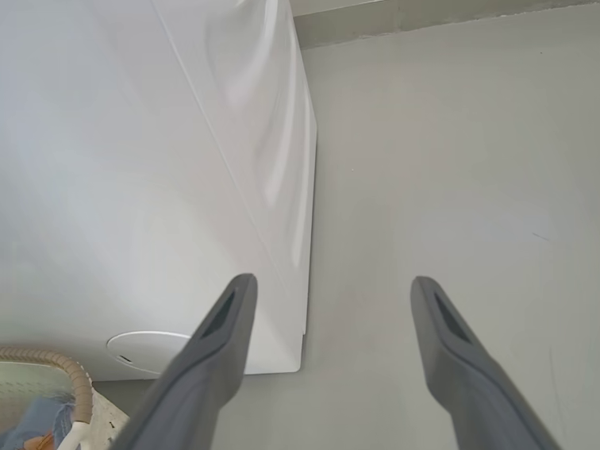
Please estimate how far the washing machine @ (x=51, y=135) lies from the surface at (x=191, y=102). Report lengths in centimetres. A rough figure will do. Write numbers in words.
Six centimetres.

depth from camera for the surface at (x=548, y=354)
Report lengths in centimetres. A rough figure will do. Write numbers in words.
Thirty-six centimetres.

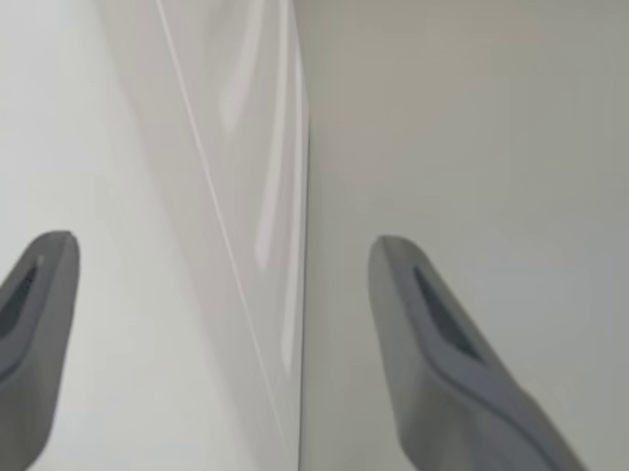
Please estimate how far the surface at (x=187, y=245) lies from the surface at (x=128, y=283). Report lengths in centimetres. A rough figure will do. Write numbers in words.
Two centimetres.

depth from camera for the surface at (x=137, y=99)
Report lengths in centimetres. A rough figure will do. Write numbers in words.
Nineteen centimetres.

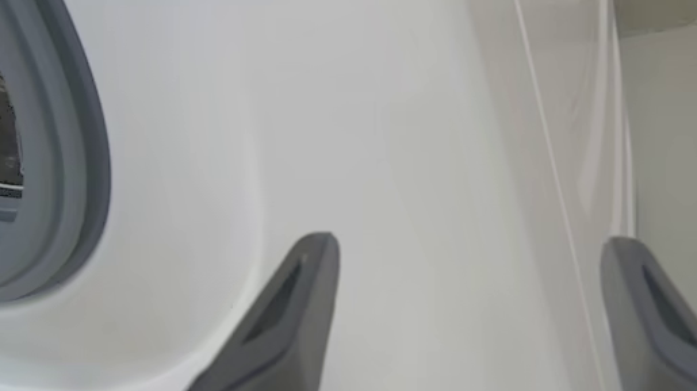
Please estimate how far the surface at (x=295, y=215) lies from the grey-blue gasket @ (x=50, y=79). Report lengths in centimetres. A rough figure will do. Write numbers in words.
Nine centimetres.

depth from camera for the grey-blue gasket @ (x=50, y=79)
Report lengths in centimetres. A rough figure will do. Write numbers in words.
Twenty-two centimetres.

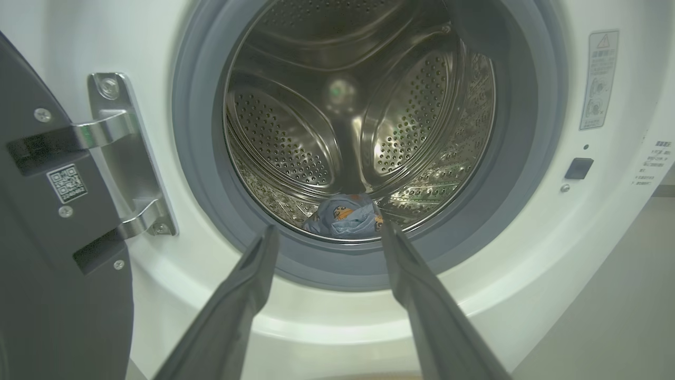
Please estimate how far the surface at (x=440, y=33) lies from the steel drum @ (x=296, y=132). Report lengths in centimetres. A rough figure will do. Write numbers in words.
Thirty-one centimetres.

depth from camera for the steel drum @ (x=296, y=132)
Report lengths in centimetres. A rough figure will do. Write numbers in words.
Fifty-three centimetres.

